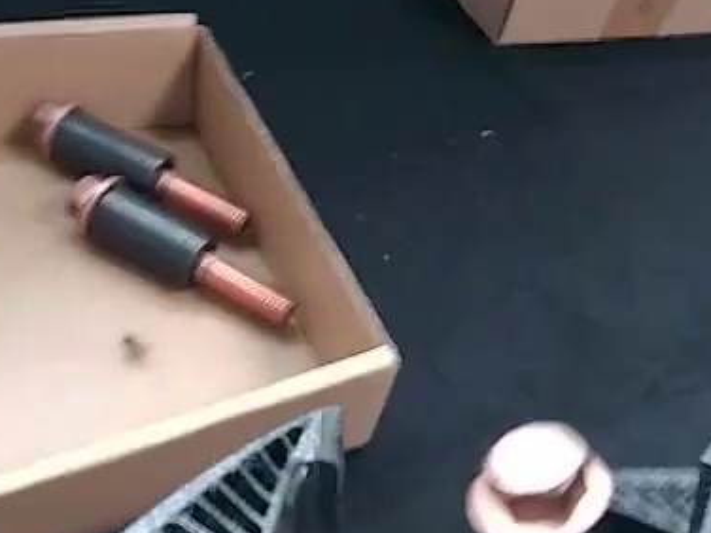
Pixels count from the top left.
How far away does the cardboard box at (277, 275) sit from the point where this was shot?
27.7 centimetres
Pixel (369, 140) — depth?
33.0 centimetres
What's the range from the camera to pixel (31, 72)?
28.2 centimetres
